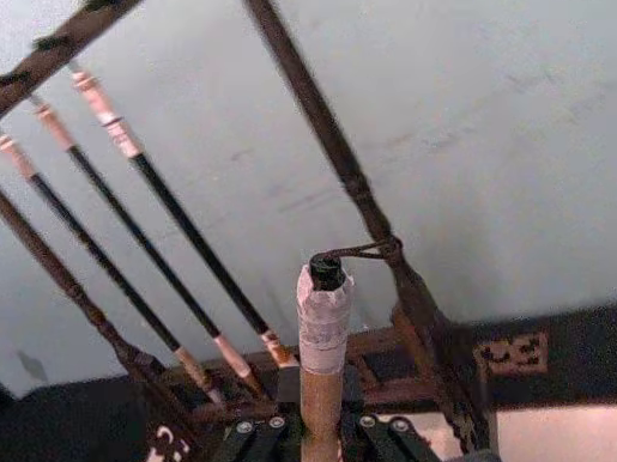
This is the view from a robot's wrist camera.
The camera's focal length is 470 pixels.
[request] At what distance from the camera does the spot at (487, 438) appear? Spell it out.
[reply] Thirty centimetres
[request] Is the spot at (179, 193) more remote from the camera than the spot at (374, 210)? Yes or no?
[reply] Yes
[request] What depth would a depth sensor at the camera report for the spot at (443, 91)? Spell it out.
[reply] Thirty-one centimetres
